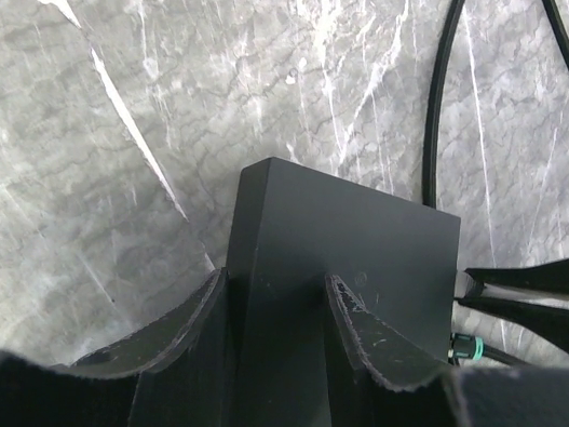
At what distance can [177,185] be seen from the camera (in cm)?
15.4

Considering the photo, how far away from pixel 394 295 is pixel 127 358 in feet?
0.38

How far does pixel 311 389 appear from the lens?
0.14m

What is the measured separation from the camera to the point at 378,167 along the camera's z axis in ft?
0.66

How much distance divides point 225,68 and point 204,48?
1.0 cm

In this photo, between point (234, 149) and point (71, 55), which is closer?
point (71, 55)

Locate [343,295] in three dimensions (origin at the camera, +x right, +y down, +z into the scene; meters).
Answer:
(0.017, 0.023, 0.119)

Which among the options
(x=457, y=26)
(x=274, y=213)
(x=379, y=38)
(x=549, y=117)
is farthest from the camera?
(x=549, y=117)

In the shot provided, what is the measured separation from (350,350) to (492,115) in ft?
0.72

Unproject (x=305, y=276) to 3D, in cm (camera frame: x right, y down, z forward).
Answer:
(0.7, 2.1, 14.4)

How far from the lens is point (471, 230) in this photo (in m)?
0.23

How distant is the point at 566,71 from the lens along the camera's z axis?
0.971 feet

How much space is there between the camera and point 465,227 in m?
0.23

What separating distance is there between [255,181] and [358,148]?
68mm

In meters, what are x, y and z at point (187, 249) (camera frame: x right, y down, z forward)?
(-0.035, 0.013, 0.153)

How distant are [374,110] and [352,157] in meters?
0.03

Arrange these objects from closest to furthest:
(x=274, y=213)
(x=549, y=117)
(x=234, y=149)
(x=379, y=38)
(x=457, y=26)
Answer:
1. (x=274, y=213)
2. (x=234, y=149)
3. (x=379, y=38)
4. (x=457, y=26)
5. (x=549, y=117)

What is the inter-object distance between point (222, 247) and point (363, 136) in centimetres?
8.6

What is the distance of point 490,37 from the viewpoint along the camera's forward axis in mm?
254

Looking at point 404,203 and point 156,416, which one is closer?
point 156,416

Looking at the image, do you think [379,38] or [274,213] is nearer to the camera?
[274,213]

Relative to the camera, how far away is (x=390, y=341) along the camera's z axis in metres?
0.09

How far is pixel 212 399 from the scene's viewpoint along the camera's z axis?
0.333 ft
